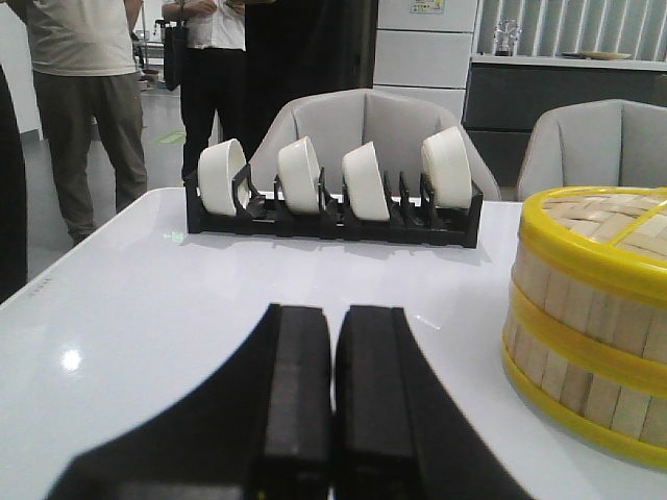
The estimated depth of the surface at (478, 211) from the camera is 690 millimeters.
In camera coordinates, the surface at (546, 120) has a depth of 1052 millimeters.
Looking through the camera, the surface at (295, 417) is about 78 millimeters away.
The surface at (149, 342) and the surface at (126, 456) differ in depth, and the closer of them is the surface at (126, 456).
The distance of the surface at (149, 342) from the surface at (478, 211) is about 444 millimeters.
The z-distance from the camera to the surface at (50, 296) is 535 millimeters.
Seen from the camera, the surface at (638, 360) lies at a depth of 334 millimeters.
